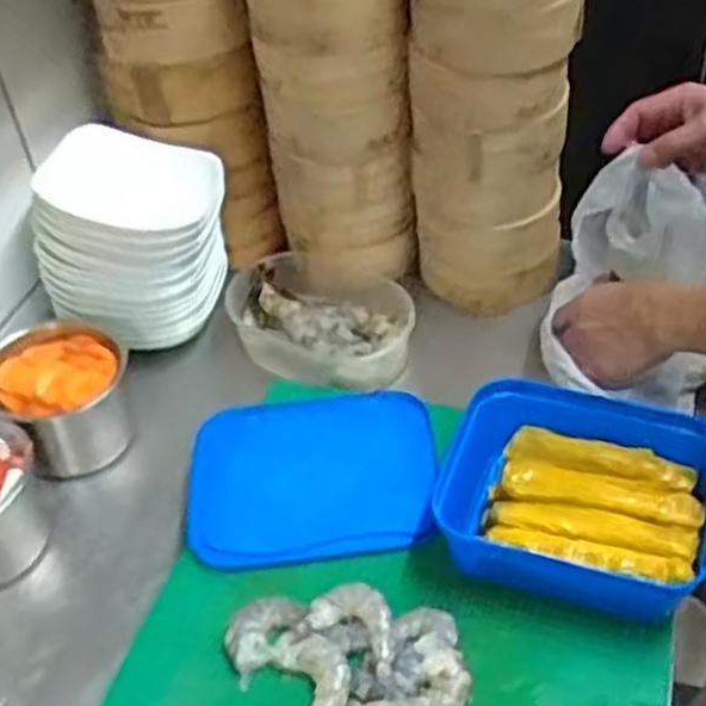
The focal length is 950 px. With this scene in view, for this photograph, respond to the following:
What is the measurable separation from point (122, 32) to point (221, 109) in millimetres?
112

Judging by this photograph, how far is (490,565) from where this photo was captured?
696 millimetres

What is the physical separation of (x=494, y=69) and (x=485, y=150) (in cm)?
8.5

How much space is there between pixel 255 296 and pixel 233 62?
0.227 meters

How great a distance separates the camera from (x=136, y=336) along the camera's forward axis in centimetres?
95.1

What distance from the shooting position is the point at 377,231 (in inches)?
39.10

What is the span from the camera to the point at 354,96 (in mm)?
877

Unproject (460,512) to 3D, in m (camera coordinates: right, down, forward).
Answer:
(0.090, 0.132, 0.783)

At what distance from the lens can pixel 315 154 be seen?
92.6 centimetres

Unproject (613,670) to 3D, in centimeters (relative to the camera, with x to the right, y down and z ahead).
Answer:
(18.5, 22.5, 66.2)

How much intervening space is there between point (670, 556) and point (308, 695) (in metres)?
0.275

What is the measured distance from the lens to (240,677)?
685 mm

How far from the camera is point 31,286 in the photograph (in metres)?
0.974

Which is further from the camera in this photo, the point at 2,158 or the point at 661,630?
the point at 2,158

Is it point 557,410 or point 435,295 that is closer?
point 557,410

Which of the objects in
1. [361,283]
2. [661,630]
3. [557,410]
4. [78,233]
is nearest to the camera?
[661,630]

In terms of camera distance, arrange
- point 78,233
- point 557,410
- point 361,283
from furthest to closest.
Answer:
point 361,283 > point 78,233 > point 557,410

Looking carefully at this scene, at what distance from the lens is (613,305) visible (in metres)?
0.823

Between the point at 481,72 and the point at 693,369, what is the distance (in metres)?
0.365

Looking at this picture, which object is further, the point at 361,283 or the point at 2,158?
the point at 361,283

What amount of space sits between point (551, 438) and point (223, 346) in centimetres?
40.7

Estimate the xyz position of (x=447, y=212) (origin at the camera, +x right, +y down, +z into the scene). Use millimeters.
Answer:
(92, -136, 909)

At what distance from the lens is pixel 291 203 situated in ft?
3.222
